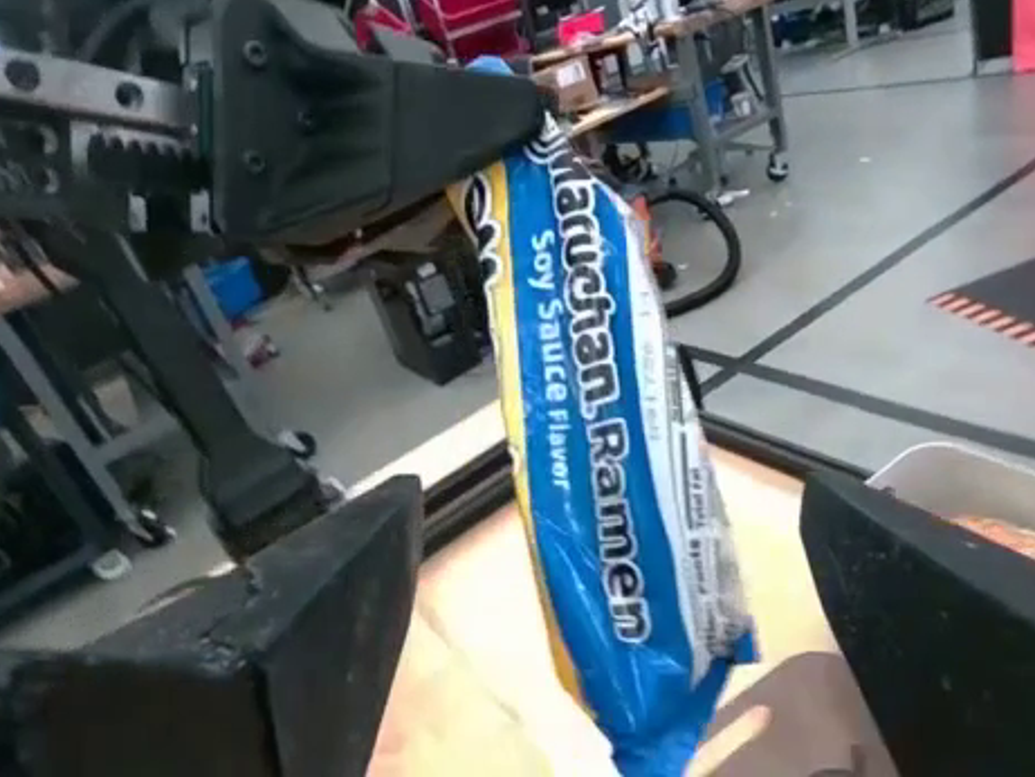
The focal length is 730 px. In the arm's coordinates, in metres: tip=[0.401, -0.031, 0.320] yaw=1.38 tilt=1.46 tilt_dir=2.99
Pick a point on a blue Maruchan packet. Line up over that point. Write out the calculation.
Blue Maruchan packet: pixel (598, 452)
Spot straight below the gripper: (678, 689)
Error right in the picture ≈ -0.002 m
Error up in the picture ≈ 0.027 m
Picture right, in the arm's axes = (cos(yaw), sin(yaw)) = (cos(1.38), sin(1.38)) = (0.190, 0.982)
Picture up, in the arm's axes = (-sin(yaw), cos(yaw)) = (-0.982, 0.190)
Move = error right × picture right + error up × picture up = -0.002 × (0.190, 0.982) + 0.027 × (-0.982, 0.190) = (-0.027, 0.003) m
New position = tip + move = (0.401, -0.031) + (-0.027, 0.003) = (0.374, -0.028) m
Length of the move = √((-0.027)² + 0.003²) = 0.027 m
Lined up to begin with (within 0.02 m)? 0.027 ≥ 0.02, so no
